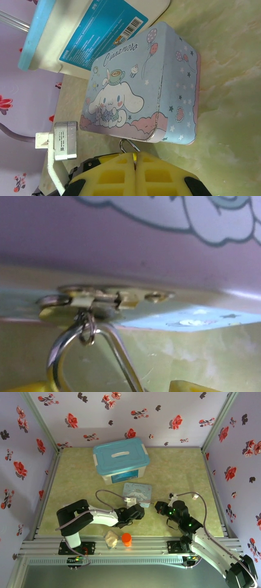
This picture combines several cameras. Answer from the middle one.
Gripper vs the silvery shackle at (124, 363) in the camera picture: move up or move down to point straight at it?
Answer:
up
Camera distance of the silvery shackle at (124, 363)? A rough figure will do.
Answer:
about 0.08 m
